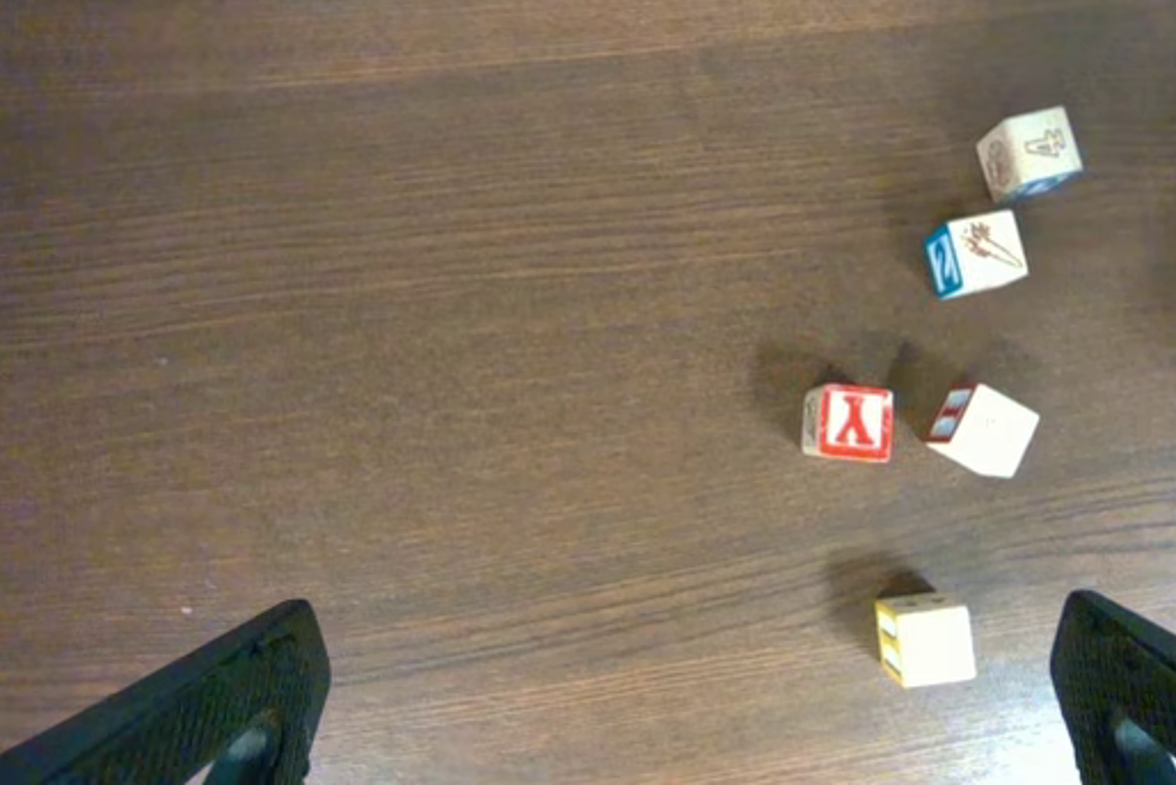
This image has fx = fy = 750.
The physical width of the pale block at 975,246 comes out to 3.9 cm.
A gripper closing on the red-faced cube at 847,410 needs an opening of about 3.8 cm.
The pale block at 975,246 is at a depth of 32.4 cm.
